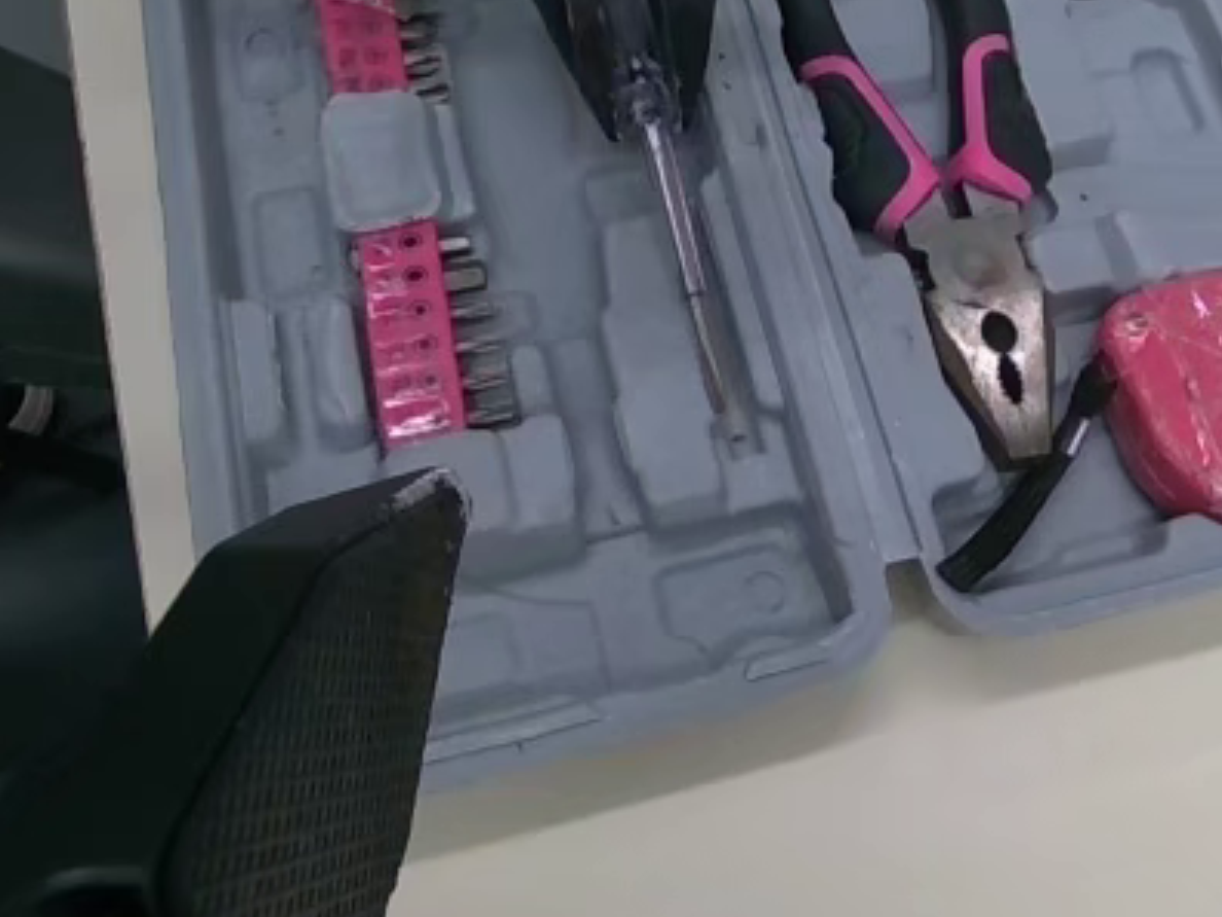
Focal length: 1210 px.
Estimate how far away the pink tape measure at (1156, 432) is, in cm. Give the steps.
Real size: about 4.7 cm
Edge pixels: (1130, 295), (1172, 514)
Size in pixels = sqrt((1172 - 1130)^2 + (514 - 295)^2) = 223 px
Depth = focal length * real size / size in pixels = 1210 * 4.7 / 223 = 25.5 cm
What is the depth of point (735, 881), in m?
0.217
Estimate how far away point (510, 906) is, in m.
0.211
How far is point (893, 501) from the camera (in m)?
0.232
